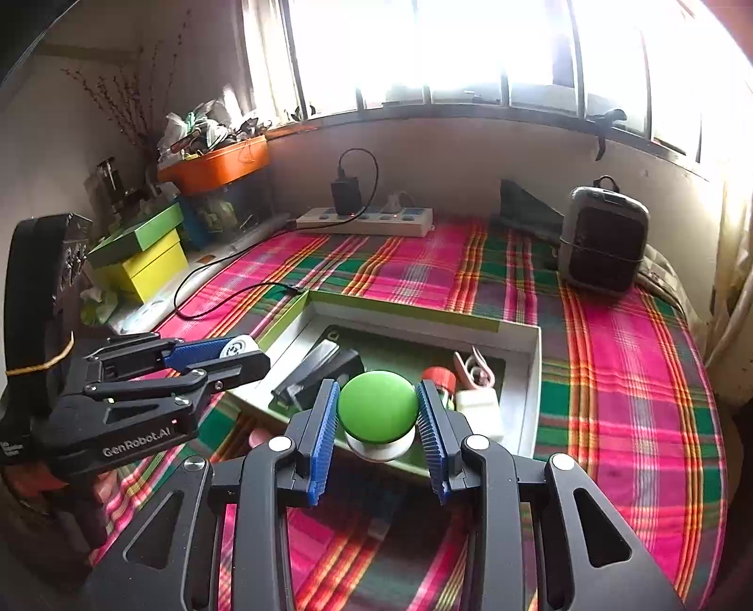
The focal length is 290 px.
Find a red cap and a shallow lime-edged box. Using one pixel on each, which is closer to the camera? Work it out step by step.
Red cap: pixel (445, 382), depth ≈ 20.5 cm
Shallow lime-edged box: pixel (294, 333), depth ≈ 30.3 cm
Compare the depths: 20.5 < 30.3
Answer: red cap
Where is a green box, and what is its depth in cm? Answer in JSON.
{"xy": [137, 238], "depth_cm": 36.9}
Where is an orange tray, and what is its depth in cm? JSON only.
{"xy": [200, 175], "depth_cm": 46.6}
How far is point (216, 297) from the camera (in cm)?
40.3
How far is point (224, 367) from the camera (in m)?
0.138
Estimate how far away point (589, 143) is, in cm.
31.7
